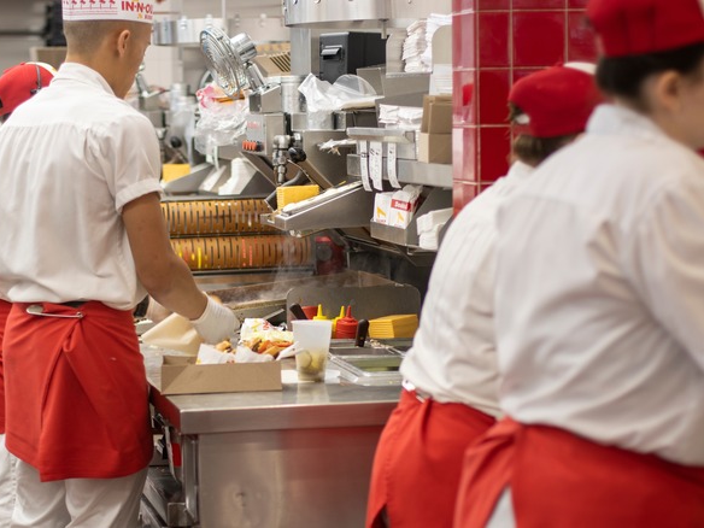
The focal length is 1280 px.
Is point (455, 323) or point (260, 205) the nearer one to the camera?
point (455, 323)

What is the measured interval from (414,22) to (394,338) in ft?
3.04

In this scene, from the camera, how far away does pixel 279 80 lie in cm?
449

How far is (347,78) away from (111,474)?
168 centimetres

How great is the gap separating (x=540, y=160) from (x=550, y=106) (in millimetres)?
106

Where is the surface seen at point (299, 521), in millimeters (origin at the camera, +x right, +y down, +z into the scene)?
(-122, 597, 2966)

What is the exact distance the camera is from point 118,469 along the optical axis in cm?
302

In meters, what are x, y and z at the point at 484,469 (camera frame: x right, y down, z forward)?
(0.20, 0.31, 1.96)

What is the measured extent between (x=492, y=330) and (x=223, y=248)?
2934 mm

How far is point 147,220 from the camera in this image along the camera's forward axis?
293 cm

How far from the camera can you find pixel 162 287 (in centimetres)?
300

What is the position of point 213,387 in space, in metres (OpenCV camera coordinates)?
(-0.33, 0.30, 3.08)

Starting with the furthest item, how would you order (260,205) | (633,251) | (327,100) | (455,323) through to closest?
(260,205)
(327,100)
(455,323)
(633,251)

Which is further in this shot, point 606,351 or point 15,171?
point 15,171

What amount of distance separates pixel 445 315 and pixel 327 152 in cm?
200

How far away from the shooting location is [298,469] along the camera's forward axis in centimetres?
295

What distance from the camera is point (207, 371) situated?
10.1 ft

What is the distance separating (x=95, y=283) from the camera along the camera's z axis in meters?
2.96

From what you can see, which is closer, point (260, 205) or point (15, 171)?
point (15, 171)

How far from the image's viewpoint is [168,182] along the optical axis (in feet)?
20.7

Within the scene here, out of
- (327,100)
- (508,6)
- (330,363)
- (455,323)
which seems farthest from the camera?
(327,100)

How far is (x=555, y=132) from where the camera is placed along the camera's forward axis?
2.14m

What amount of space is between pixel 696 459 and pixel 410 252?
91.3 inches
